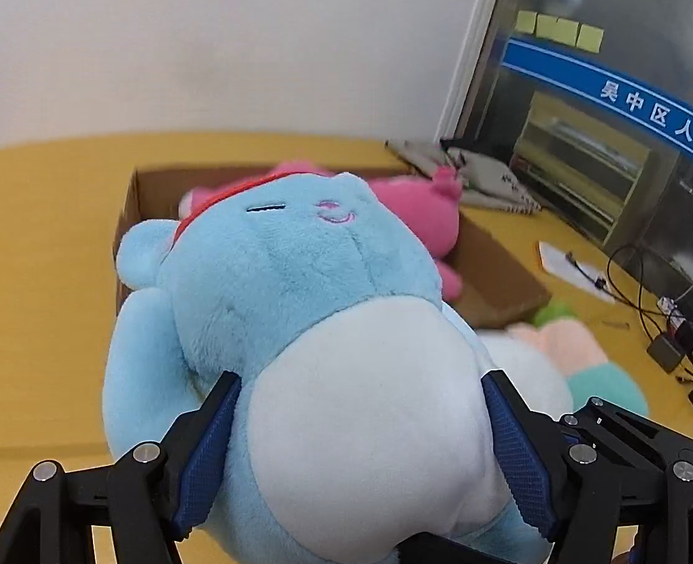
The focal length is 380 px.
Operator: Is pixel (495,255) more distant from the camera than 20cm? Return a boolean.
Robot: true
Operator: Of the cardboard box located at (500,280) and pixel (514,225), which sits deeper in the scene?
Robot: pixel (514,225)
Operator: Along the camera's viewing axis, how much farther is pixel (252,12) than pixel (191,192)? Give it in centimeters. Leave out the unit.
Robot: 22.0
Operator: Which is further into the scene, pixel (111,107) or pixel (571,353)?
Robot: pixel (111,107)
Operator: How far is pixel (256,350) from where the picture was taken? Give it in centimeters. Leave out the unit.
Robot: 10.8
